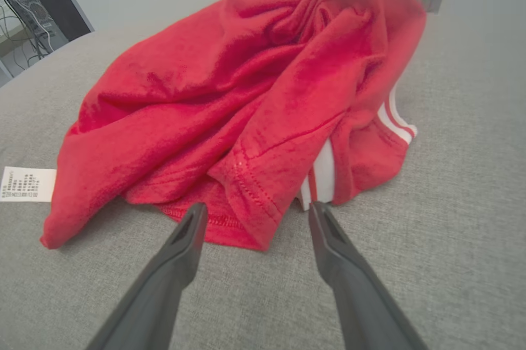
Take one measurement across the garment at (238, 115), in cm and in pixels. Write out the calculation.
Physical size ≈ 22.0 cm
Edges: (79, 114), (401, 117)
Size in the image = √((401 − 79)² + (117 − 114)²) = 322 px
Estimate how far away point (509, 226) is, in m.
0.120
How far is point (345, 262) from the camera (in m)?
0.077
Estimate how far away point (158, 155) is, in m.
0.148
